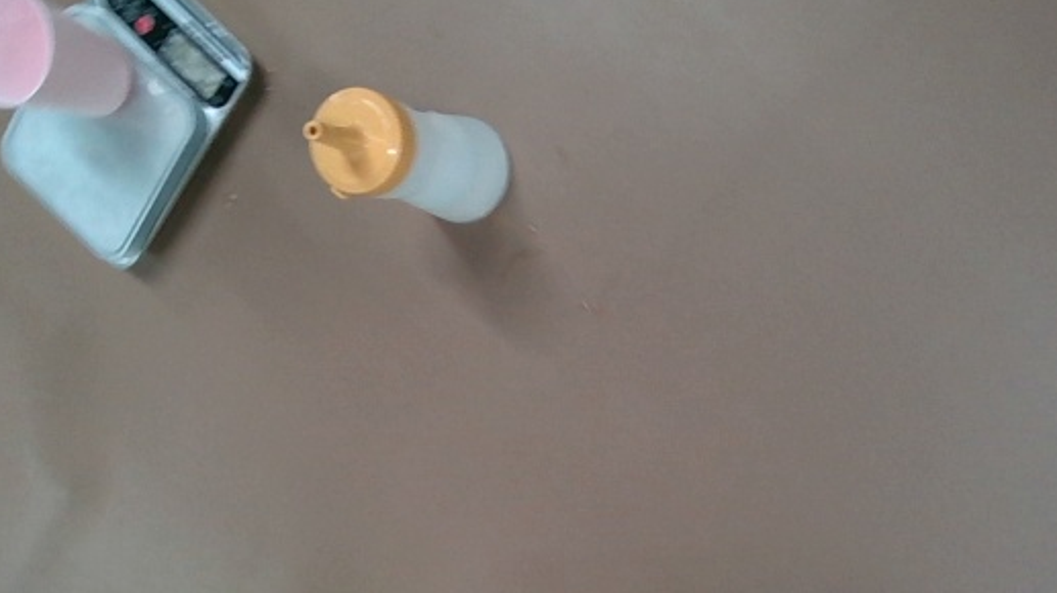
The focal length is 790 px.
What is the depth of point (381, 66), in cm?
56.0
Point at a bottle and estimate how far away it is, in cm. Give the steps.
Pixel: (442, 162)
Edge pixels: (396, 197), (415, 111)
Apparent size = sqrt((415 - 396)^2 + (197 - 111)^2) = 88 px
Real size ≈ 4.7 cm
Depth = focal length * real size / apparent size = 790 * 4.7 / 88 = 42.2 cm
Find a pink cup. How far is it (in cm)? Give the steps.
Pixel: (23, 54)
Edge pixels: (10, 106), (67, 17)
Apparent size = sqrt((67 - 10)^2 + (106 - 17)^2) = 106 px
Real size ≈ 7.0 cm
Depth = focal length * real size / apparent size = 790 * 7.0 / 106 = 52.2 cm
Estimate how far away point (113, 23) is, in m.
0.59
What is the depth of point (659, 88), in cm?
50.6
